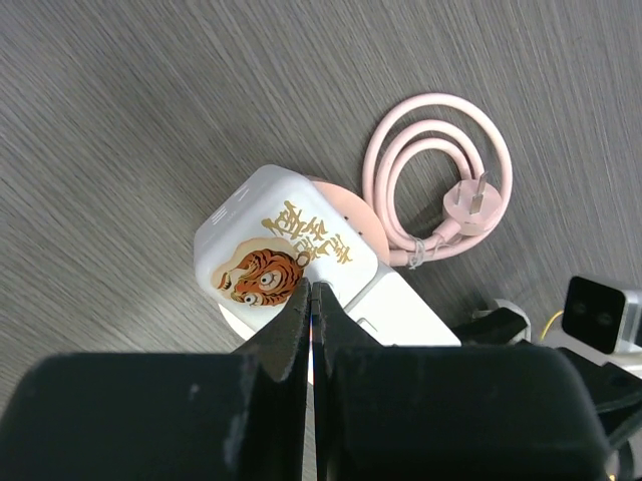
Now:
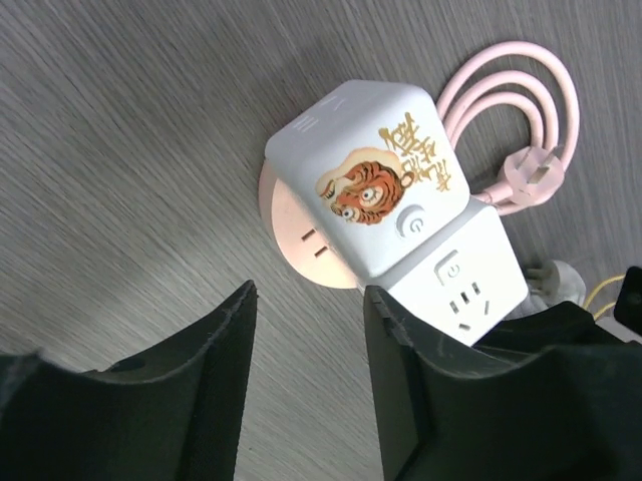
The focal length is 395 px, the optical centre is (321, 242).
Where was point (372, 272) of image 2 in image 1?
hidden
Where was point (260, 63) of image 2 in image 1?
[192, 153]
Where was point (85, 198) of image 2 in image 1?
[26, 290]
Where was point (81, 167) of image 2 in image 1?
[21, 261]
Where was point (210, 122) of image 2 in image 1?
[147, 209]
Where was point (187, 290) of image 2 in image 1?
hidden
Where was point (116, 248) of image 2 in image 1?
[59, 334]
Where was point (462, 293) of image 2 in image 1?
hidden
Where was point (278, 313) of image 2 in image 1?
hidden
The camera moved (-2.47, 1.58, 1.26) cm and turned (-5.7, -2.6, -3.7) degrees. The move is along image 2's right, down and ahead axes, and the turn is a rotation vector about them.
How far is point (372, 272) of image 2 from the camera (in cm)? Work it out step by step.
Same point in image 1: hidden, so can't triangulate
Depth by eye ~ 15.2 cm
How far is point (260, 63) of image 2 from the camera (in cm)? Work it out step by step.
Same point in image 1: (192, 153)
Lens distortion: small
With the camera's turn undone = (192, 153) rotated by (5.7, 2.6, 3.7) degrees = (216, 104)
Disparity in x = 216 - 260 = -44 px
Pixels from centre = 216 - 321 = -105 px
Depth = (focal length * move right - pixels from centre * move ahead) / disparity = (395 * (-2.47) - (-105) * 1.26) / (-44) = (-975.65 - (-132.3)) / (-44) = -843.35 / (-44) = 19.2 cm
